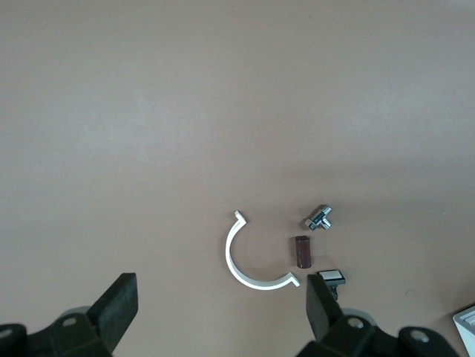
[request] How far does the arm still need to advance before the fingertips are even with the small metal fitting at pixel column 319, row 219? Roughly is fine.
[reply] Only counting the approach direction, the small metal fitting at pixel column 319, row 219 is forward of the fingertip plane by 41 centimetres.
[request] What's the camera depth reading for the dark cylinder? Roughly is fine.
[reply] In this image, the depth of the dark cylinder is roughly 58 centimetres.
[request] Does the dark cylinder lie left or right of the jaws?
[reply] With respect to the fingers, the dark cylinder is located on the right.
